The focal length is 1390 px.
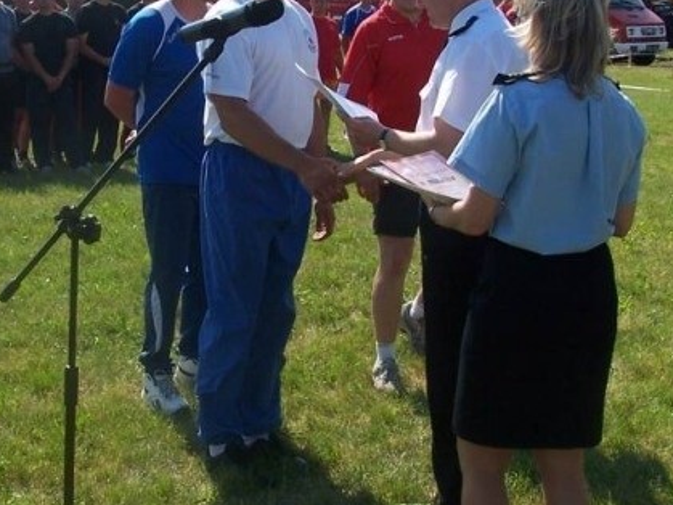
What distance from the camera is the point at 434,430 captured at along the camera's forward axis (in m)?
4.79

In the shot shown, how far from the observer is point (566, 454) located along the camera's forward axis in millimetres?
3907

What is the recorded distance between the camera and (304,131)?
5.21 m

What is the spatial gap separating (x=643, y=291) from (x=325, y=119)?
350 cm

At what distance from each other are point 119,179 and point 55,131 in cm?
166

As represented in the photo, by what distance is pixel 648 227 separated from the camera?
10655 millimetres

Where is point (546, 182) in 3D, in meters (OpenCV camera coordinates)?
(0.55, -0.18, 3.68)

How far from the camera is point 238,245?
5.16 meters

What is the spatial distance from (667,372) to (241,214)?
9.02ft

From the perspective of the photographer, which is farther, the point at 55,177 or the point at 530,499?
the point at 55,177

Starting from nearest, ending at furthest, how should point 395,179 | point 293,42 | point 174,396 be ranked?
point 395,179, point 293,42, point 174,396

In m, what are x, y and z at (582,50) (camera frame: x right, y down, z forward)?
(0.63, -0.52, 3.63)

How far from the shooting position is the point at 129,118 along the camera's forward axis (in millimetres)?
6092

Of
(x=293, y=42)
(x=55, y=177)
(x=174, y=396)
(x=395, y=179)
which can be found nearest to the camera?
(x=395, y=179)

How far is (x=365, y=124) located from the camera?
4464 millimetres

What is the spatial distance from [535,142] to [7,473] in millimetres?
2751

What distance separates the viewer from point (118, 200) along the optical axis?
1153 cm

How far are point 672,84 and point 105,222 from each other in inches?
654

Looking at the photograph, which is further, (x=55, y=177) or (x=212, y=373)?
(x=55, y=177)

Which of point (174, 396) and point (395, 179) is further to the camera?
point (174, 396)

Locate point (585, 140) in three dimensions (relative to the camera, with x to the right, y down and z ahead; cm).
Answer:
(65, -29, 369)

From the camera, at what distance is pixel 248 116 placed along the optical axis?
194 inches

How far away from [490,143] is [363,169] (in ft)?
2.57
